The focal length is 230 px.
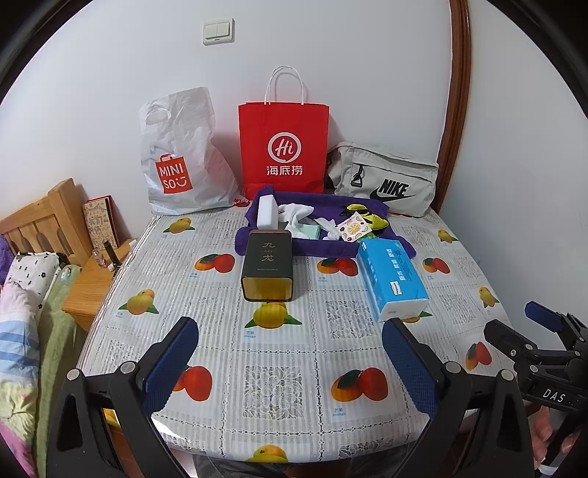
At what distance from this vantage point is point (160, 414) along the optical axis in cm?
21.2

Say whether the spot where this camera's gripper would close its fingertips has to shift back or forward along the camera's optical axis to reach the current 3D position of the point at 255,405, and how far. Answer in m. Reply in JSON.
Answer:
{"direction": "forward", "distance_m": 0.114}

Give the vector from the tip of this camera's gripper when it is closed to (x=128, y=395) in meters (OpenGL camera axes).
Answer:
(-0.052, -0.011, 0.082)

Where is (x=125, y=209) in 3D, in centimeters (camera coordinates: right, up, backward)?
(-64.4, 17.8, -69.5)

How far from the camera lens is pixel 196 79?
1.519 feet

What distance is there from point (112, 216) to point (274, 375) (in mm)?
850

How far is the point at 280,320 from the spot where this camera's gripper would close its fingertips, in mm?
228

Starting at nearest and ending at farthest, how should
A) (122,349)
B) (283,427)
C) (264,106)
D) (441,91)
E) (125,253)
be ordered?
1. (283,427)
2. (122,349)
3. (264,106)
4. (441,91)
5. (125,253)

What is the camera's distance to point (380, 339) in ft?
1.053

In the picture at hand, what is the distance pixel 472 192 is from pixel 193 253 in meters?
0.881

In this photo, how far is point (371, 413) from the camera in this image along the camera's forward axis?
0.766ft

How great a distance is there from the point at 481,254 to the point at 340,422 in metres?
0.704

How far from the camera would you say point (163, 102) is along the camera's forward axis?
13.25 inches

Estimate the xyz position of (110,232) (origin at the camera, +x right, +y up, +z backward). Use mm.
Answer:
(-705, 91, -675)

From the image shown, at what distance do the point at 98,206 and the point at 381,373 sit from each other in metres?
1.007

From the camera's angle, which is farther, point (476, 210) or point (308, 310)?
point (476, 210)

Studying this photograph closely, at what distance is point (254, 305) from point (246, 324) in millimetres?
43

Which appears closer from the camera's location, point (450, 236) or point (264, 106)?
point (264, 106)

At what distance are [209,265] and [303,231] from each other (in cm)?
21.6

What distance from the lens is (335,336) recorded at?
326 mm

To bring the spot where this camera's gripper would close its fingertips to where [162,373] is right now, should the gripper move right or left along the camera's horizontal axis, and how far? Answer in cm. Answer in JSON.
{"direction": "left", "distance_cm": 4.9}

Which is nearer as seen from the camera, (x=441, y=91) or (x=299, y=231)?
(x=299, y=231)

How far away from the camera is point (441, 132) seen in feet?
2.013

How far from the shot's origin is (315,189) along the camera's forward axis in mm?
621

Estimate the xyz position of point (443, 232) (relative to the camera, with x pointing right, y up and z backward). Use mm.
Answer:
(464, 68, -567)

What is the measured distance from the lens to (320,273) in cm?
43.0

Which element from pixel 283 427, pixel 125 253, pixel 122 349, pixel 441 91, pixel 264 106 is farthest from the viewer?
pixel 125 253
